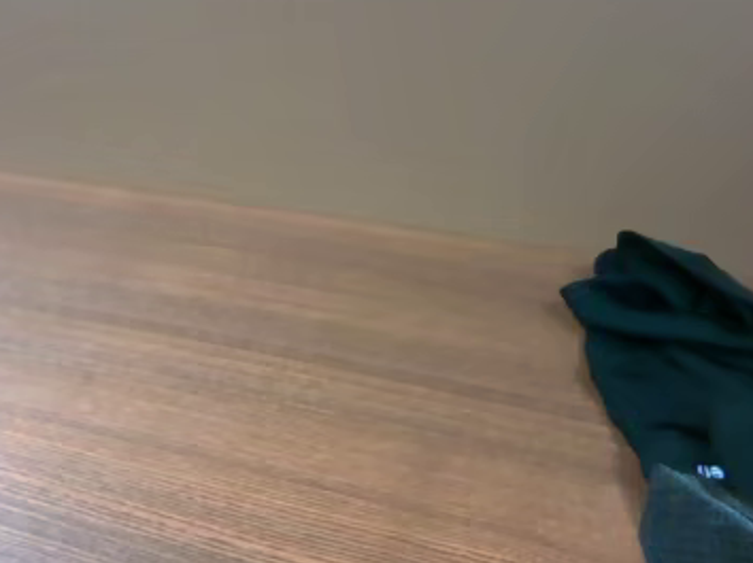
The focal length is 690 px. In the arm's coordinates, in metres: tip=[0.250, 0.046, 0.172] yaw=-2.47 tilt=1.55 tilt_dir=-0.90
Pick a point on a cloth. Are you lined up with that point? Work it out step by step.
Cloth: pixel (747, 404)
Going straight down, the gripper lands: below the picture
Error right in the picture ≈ 0.224 m
Error up in the picture ≈ 0.216 m
Picture right, in the arm's axes = (cos(yaw), sin(yaw)) = (cos(-2.47), sin(-2.47)) = (-0.783, -0.622)
Picture up, in the arm's axes = (-sin(yaw), cos(yaw)) = (0.622, -0.783)
Move = error right × picture right + error up × picture up = 0.224 × (-0.783, -0.622) + 0.216 × (0.622, -0.783) = (-0.041, -0.308) m
New position = tip + move = (0.250, 0.046) + (-0.041, -0.308) = (0.209, -0.262) m
Distance to move = √((-0.041)² + (-0.308)²) = 0.311 m
Lined up (within 0.02 m)? 0.311 ≥ 0.02, so no
